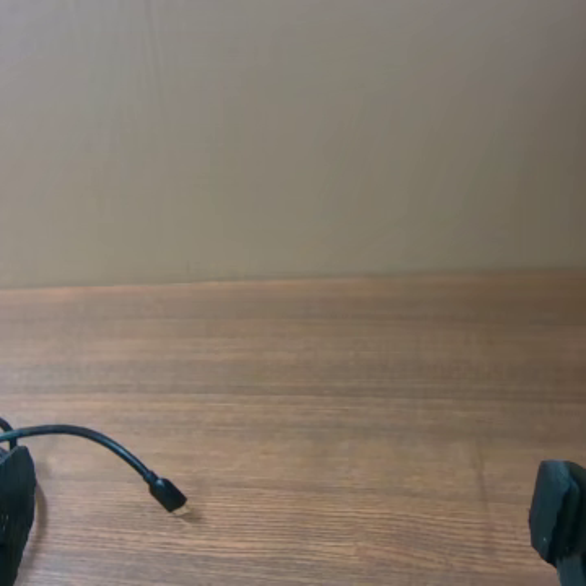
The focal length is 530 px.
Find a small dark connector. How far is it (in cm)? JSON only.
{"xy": [163, 490], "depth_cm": 32.1}
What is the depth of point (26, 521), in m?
0.093
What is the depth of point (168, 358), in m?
0.502
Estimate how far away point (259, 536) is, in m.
0.311
